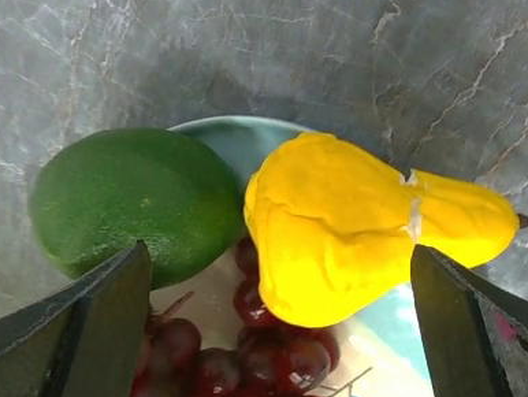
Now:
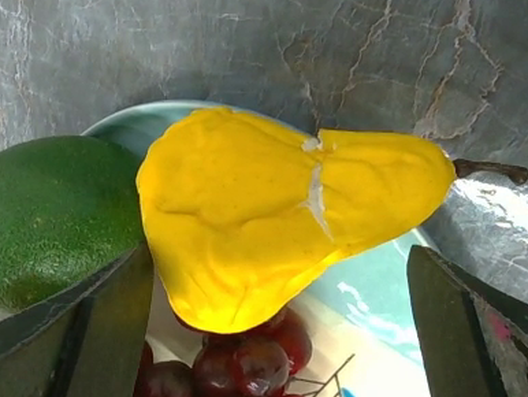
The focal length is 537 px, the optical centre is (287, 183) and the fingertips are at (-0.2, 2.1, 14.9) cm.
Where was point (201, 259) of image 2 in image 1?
[318, 259]
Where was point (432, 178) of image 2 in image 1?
[509, 225]
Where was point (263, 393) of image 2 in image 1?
[305, 388]
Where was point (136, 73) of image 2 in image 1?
[229, 86]
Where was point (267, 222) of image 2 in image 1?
[376, 237]
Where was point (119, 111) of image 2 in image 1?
[210, 117]
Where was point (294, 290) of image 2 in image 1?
[369, 300]
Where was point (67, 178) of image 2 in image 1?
[176, 169]
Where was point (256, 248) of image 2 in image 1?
[365, 256]
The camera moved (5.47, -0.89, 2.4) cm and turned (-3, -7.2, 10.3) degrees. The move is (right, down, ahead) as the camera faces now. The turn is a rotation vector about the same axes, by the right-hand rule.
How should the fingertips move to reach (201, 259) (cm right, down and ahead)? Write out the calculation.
Match in image 1: (318, 259)
Lens distortion: small
Without the rotation = (318, 259) rotated by (3, 7.2, -10.3) degrees = (397, 219)
Parallax in x = 397 − 201 = 196 px
Pixels from centre = 397 − 287 = 110 px
Depth = (focal length × move right − pixels from centre × move ahead) ÷ parallax = (537 × 5.47 − 110 × 2.4) ÷ 196 = (2937.39 − 264) ÷ 196 = 2673.39 ÷ 196 = 13.6 cm
Right of the camera = (x − centre x) × depth ÷ focal length = (201 − 287) × 13.6 ÷ 537 = -2.2 cm
Down from the camera = (y − centre y) × depth ÷ focal length = (259 − 183) × 13.6 ÷ 537 = 1.9 cm
From the fingertips = (right, down, depth) − fingertips = (-2.2, 1.9, 13.6) − (-0.2, 2.1, 14.9) = (-2.0, -0.2, -1.3) cm
Is that point where the fingertips would close? maybe
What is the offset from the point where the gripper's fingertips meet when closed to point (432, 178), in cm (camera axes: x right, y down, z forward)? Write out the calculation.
Match in image 1: (509, 225)
Lens distortion: small
Without the rotation = (509, 225) rotated by (3, 7.2, -10.3) degrees = (594, 150)
Parallax in x = 594 − 432 = 162 px
Pixels from centre = 594 − 287 = 307 px
Depth = (focal length × move right − pixels from centre × move ahead) ÷ parallax = (537 × 5.47 − 307 × 2.4) ÷ 162 = (2937.39 − 736.8) ÷ 162 = 2200.59 ÷ 162 = 13.6 cm
Right of the camera = (x − centre x) × depth ÷ focal length = (432 − 287) × 13.6 ÷ 537 = 3.7 cm
Down from the camera = (y − centre y) × depth ÷ focal length = (178 − 183) × 13.6 ÷ 537 = -0.1 cm
From the fingertips = (right, down, depth) − fingertips = (3.7, -0.1, 13.6) − (-0.2, 2.1, 14.9) = (3.9, -2.2, -1.3) cm
Is that point where the fingertips would close? no
